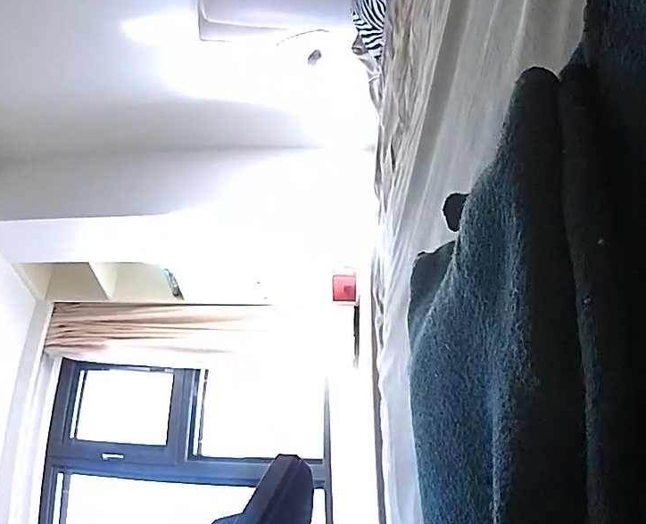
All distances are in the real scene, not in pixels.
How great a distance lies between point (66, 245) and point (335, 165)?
1.39m

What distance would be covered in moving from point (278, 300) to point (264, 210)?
72.4 cm

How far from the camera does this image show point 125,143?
2.55 meters

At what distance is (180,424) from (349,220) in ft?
4.91

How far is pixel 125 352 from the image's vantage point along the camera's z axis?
2977 mm

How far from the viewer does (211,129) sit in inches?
98.05

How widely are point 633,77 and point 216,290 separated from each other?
2.95m

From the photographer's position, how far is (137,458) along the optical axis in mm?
2833

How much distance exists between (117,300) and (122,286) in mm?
127

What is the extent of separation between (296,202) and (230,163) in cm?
38.7

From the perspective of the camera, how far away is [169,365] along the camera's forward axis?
3.01 m

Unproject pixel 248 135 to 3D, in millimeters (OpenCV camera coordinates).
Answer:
(-362, -588, 2519)

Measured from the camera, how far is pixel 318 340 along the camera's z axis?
9.685 ft

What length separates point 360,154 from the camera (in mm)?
2594

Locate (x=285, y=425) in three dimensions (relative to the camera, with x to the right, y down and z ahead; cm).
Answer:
(-22.2, 87.4, 290.8)

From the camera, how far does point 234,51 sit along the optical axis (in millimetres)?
2100

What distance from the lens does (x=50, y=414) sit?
9.621 ft

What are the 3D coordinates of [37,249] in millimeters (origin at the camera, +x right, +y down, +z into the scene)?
(-1501, -99, 2593)
